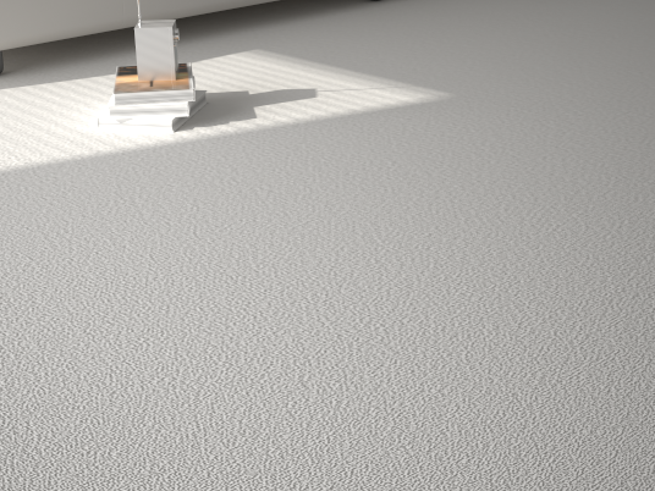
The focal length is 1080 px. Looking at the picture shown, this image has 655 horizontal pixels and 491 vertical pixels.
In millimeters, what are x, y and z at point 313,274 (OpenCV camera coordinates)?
(-23, 46, 1752)

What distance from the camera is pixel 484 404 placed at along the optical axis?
1381 mm

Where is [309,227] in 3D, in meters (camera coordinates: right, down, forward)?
(-0.03, -0.03, 1.94)

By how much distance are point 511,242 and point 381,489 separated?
2.43 feet

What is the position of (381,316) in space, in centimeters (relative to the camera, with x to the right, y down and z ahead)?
(8, 10, 161)

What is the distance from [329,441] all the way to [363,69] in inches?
73.7

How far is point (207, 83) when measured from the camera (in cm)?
291

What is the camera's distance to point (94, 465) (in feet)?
4.15

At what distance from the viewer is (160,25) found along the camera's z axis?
8.30 feet

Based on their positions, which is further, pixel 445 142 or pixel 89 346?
pixel 445 142

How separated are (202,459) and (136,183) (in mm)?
998

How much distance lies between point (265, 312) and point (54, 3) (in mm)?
1715

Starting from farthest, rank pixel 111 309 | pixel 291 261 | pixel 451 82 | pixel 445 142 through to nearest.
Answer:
1. pixel 451 82
2. pixel 445 142
3. pixel 291 261
4. pixel 111 309

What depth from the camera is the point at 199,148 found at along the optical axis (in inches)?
93.6

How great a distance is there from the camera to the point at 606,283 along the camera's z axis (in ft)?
5.59

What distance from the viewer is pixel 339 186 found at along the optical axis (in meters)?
2.14

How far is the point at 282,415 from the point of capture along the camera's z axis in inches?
53.6

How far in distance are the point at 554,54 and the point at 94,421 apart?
2.17m

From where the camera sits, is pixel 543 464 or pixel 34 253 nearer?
pixel 543 464

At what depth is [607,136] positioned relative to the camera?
241 cm

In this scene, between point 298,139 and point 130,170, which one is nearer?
point 130,170

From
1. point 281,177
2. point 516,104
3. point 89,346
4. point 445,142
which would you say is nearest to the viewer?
point 89,346

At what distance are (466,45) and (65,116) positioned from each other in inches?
50.4
